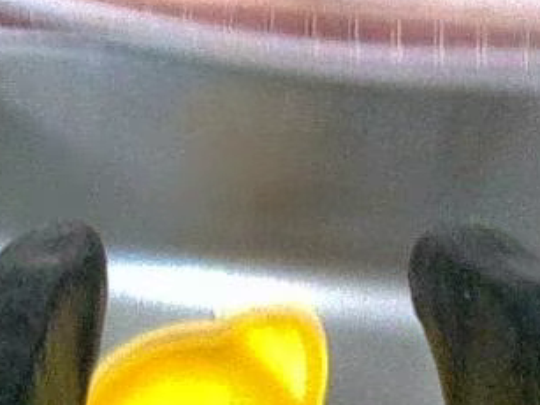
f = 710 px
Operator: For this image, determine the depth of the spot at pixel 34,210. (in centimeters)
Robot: Somewhere near 36.5 cm.
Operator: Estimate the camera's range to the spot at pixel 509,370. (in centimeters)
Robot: That's 7.5 cm.
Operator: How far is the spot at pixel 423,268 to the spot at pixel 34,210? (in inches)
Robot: It comes to 11.9 in.
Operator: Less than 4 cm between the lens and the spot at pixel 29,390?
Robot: Nope
